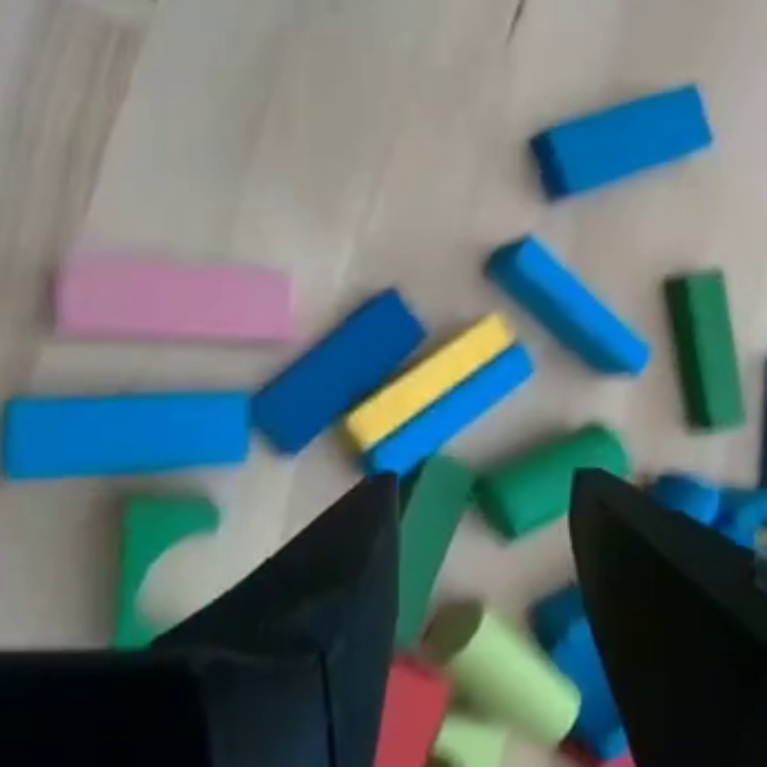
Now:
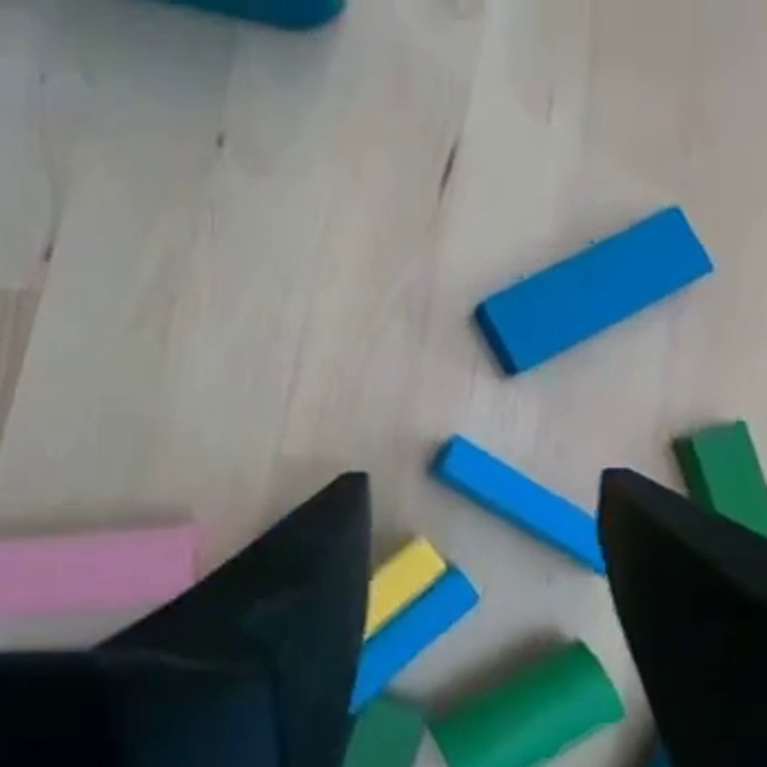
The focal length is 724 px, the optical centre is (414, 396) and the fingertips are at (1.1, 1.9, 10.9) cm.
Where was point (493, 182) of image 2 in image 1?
[555, 30]
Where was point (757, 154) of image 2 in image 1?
[750, 58]
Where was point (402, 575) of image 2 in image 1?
[477, 344]
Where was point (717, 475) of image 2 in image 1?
[704, 307]
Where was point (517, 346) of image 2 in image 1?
[573, 170]
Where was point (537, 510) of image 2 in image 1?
[582, 308]
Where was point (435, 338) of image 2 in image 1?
[500, 154]
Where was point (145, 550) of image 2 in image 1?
[250, 292]
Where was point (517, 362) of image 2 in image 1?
[567, 185]
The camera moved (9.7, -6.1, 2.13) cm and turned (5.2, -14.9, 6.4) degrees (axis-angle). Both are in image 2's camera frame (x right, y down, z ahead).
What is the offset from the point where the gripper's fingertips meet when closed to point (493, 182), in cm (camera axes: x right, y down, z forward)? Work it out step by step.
In image 1: (555, 30)
Lens distortion: small
With the camera's turn undone = (555, 30) rotated by (-5.2, 14.9, -6.4) degrees = (713, 59)
Parallax in x = 713 - 493 = 220 px
Pixels from centre = 713 - 414 = 299 px
Depth = (focal length * move right - pixels from centre * move ahead) / parallax = (724 * 9.7 - 299 * 2.13) / 220 = (7022.8 - 636.87) / 220 = 6385.93 / 220 = 29.0 cm
Right of the camera = (x - centre x) * depth / focal length = (493 - 414) * 29.0 / 724 = 3.2 cm
Down from the camera = (y - centre y) * depth / focal length = (182 - 396) * 29.0 / 724 = -8.6 cm
Offset = (right, down, depth) - fingertips = (3.2, -8.6, 29.0) - (1.1, 1.9, 10.9) = (2.1, -10.5, 18.1) cm
Between the fingers? no
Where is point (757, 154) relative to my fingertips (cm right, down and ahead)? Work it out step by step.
In image 1: (750, 58)
Lens distortion: small
With the camera's turn undone = (750, 58) rotated by (-5.2, 14.9, -6.4) degrees = (949, 37)
Parallax in x = 949 - 757 = 192 px
Pixels from centre = 949 - 414 = 535 px
Depth = (focal length * move right - pixels from centre * move ahead) / parallax = (724 * 9.7 - 535 * 2.13) / 192 = (7022.8 - 1139.55) / 192 = 5883.25 / 192 = 30.6 cm
Right of the camera = (x - centre x) * depth / focal length = (757 - 414) * 30.6 / 724 = 14.5 cm
Down from the camera = (y - centre y) * depth / focal length = (154 - 396) * 30.6 / 724 = -10.2 cm
Offset = (right, down, depth) - fingertips = (14.5, -10.2, 30.6) - (1.1, 1.9, 10.9) = (13.4, -12.1, 19.7) cm
Between the fingers? no
